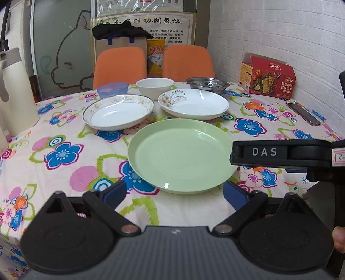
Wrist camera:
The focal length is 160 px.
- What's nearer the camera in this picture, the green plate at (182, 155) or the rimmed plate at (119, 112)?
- the green plate
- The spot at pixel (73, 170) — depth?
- 22.8 cm
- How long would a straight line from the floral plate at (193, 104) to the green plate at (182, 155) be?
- 22.1 cm
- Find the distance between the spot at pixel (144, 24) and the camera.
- 113.1 cm
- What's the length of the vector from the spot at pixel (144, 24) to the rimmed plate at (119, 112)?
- 124.1 cm
